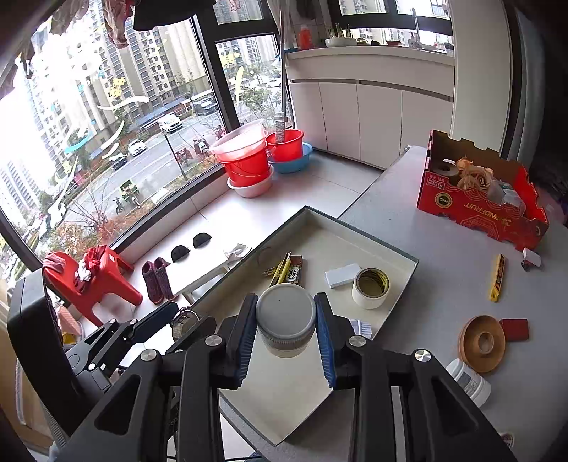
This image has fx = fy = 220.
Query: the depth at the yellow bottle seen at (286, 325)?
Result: about 10.4cm
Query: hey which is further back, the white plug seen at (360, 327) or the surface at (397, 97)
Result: the surface at (397, 97)
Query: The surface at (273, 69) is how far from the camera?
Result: about 129.4cm
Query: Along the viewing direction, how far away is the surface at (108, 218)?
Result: about 109.3cm
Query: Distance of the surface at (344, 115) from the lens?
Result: about 119.9cm
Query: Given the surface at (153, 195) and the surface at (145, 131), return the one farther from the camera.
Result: the surface at (153, 195)
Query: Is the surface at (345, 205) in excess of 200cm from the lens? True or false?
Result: false
